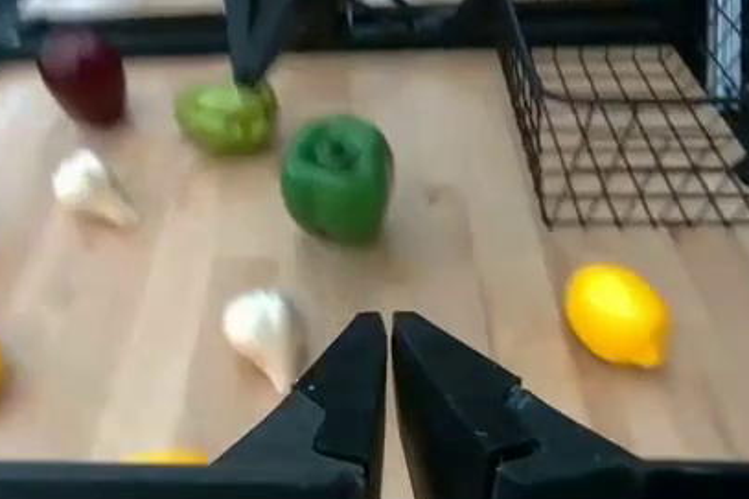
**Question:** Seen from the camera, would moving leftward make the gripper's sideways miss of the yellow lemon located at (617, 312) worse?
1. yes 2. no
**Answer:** 1

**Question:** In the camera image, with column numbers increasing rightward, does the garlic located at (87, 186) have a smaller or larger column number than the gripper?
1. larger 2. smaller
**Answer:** 2

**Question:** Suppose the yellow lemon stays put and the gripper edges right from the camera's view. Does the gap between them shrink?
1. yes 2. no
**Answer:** 1

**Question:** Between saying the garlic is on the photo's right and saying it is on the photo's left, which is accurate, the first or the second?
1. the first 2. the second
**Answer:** 2

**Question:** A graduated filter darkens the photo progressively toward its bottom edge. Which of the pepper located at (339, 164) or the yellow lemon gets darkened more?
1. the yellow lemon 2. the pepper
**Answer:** 1

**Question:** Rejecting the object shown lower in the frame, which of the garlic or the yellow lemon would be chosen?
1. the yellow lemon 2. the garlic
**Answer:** 2

